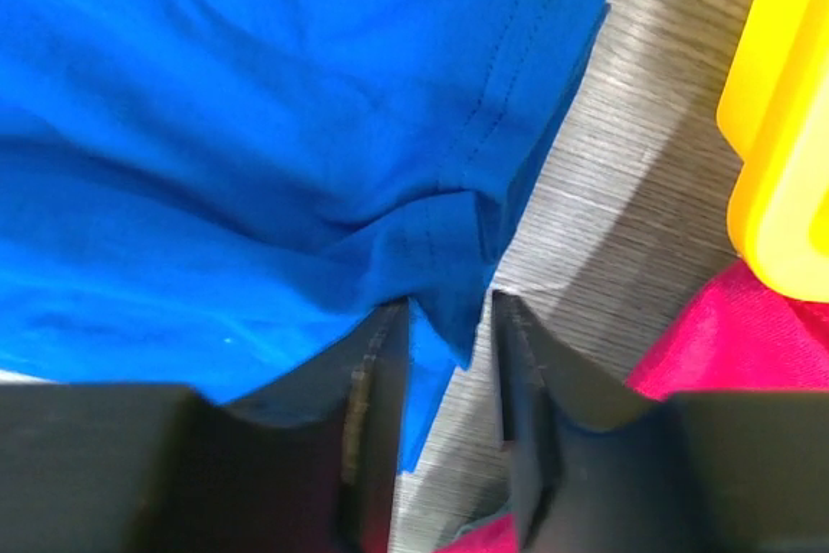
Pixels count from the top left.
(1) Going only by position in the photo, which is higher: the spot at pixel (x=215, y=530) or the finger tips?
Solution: The finger tips
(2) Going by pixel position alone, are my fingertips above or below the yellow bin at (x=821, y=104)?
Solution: Below
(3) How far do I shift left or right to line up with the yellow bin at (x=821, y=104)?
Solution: 2.5 inches to the right
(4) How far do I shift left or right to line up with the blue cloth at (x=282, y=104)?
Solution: 1.8 inches to the left
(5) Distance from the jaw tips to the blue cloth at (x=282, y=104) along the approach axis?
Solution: Around 1.7 inches
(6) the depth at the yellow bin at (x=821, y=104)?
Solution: Around 3.7 inches
